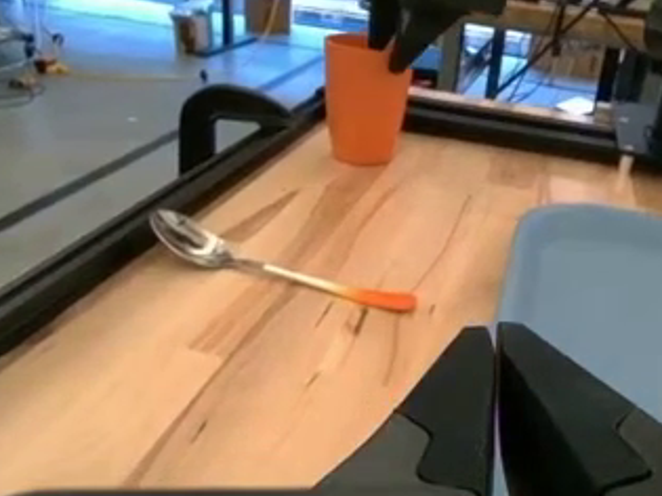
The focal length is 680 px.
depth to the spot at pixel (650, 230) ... 47.1 centimetres
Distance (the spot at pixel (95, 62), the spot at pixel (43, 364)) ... 412.2 centimetres
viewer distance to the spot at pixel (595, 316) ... 39.2 centimetres
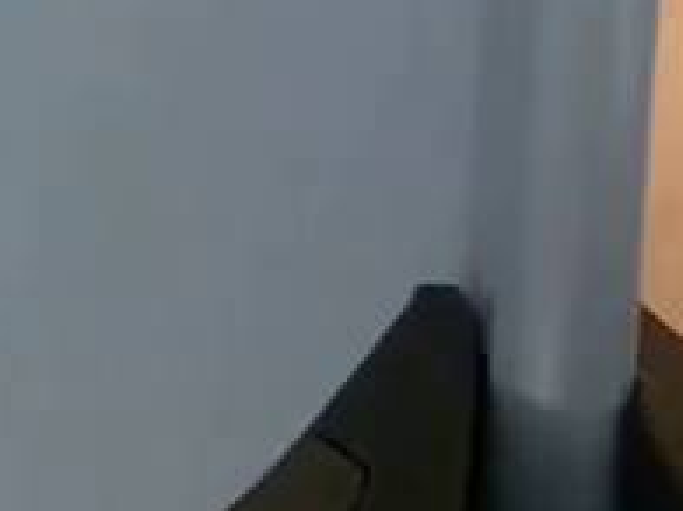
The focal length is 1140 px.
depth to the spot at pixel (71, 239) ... 16.3 centimetres
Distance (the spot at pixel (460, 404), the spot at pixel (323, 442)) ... 1.2 centimetres
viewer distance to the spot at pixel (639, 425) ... 7.9 centimetres
